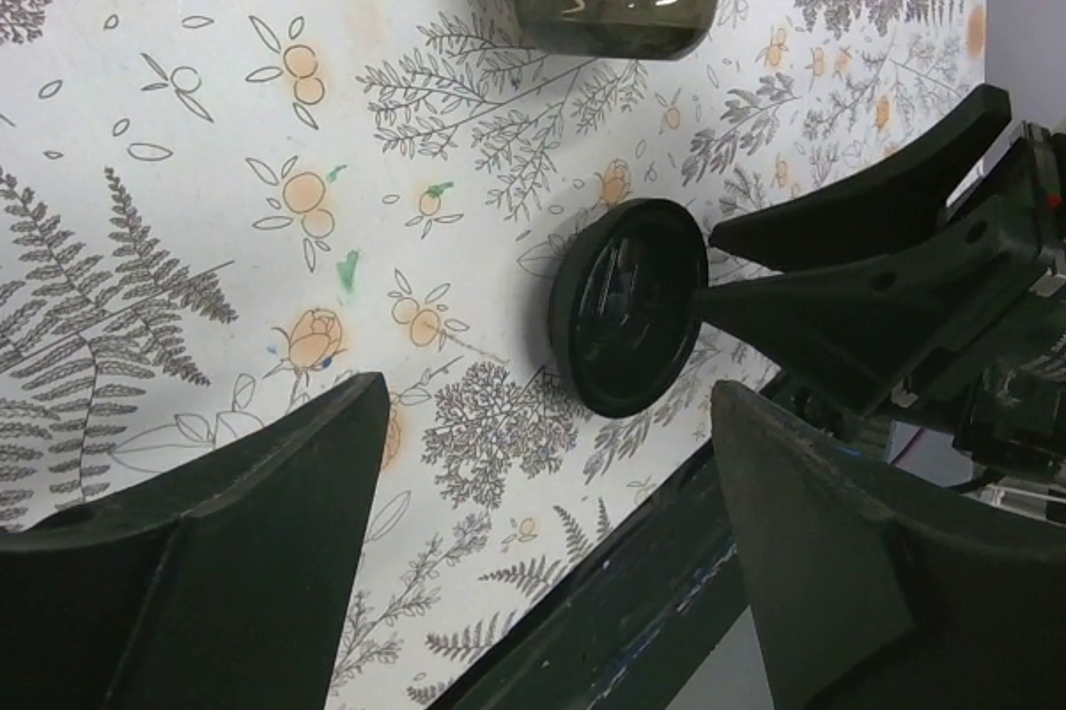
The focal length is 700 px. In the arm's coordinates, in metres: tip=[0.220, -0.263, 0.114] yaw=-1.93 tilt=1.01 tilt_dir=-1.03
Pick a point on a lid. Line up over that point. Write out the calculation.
Lid: at (624, 324)
Spot straight below the gripper: (336, 334)
Error right in the picture: about 0.122 m
Error up in the picture: about -0.010 m
Picture right, in the arm's axes = (cos(yaw), sin(yaw)) = (cos(-1.93), sin(-1.93)) = (-0.352, -0.936)
Picture up, in the arm's axes = (-sin(yaw), cos(yaw)) = (0.936, -0.352)
Move = error right * picture right + error up * picture up = 0.122 * (-0.352, -0.936) + (-0.010) * (0.936, -0.352) = (-0.052, -0.111) m
New position = tip + move = (0.220, -0.263) + (-0.052, -0.111) = (0.168, -0.374) m
Length of the move = sqrt((-0.052)^2 + (-0.111)^2) = 0.123 m
Lined up before moving (within 0.02 m)? 0.123 >= 0.02, so no
